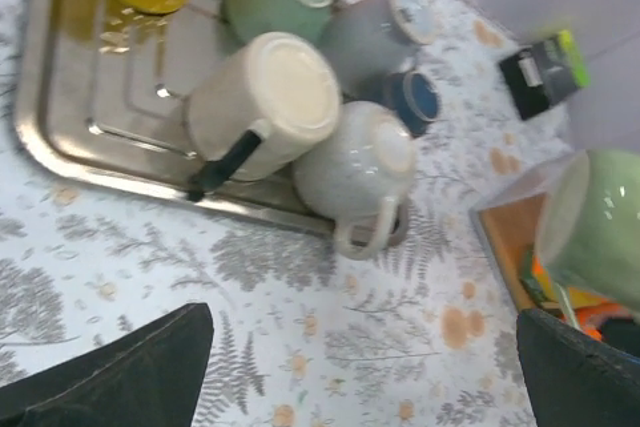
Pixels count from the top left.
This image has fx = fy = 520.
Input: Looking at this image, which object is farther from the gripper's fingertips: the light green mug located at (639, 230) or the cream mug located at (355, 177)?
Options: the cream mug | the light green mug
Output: the cream mug
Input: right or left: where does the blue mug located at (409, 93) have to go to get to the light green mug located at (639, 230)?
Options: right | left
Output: right
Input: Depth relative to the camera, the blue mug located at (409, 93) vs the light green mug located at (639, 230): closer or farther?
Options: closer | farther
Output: farther
